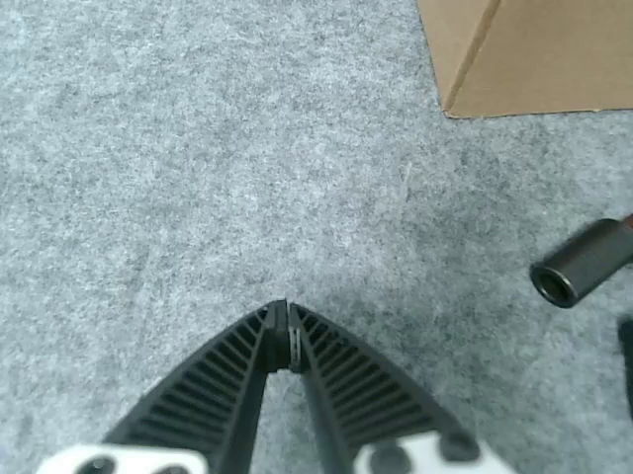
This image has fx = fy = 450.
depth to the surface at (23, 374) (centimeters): 15
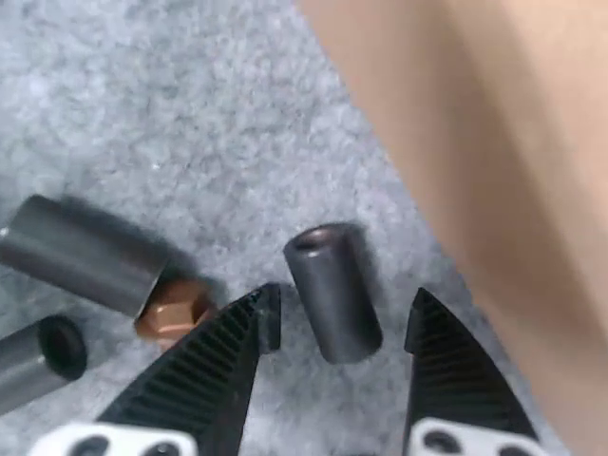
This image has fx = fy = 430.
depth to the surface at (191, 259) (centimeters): 12
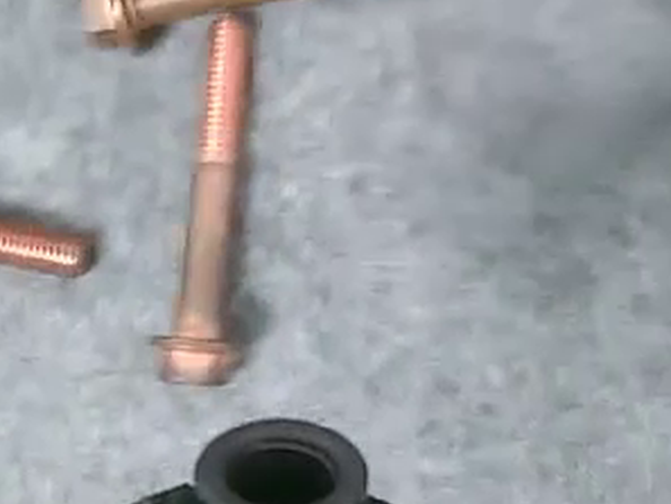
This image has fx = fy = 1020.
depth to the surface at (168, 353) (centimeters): 21
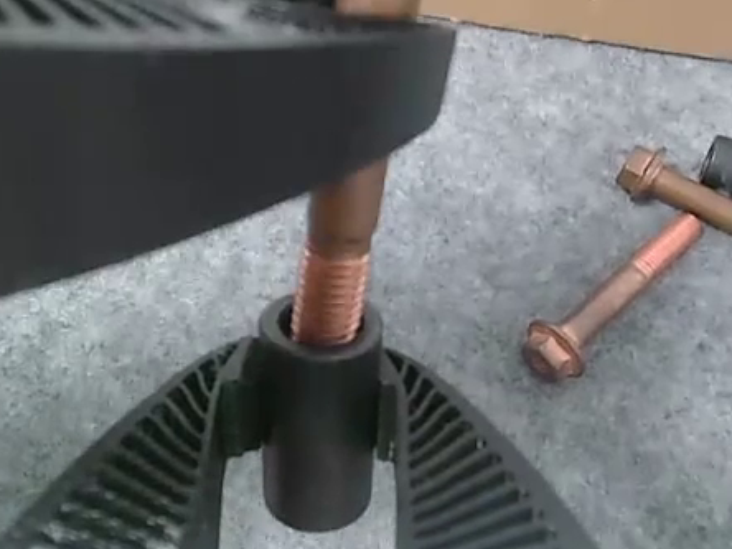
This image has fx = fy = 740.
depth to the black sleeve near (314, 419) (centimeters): 12
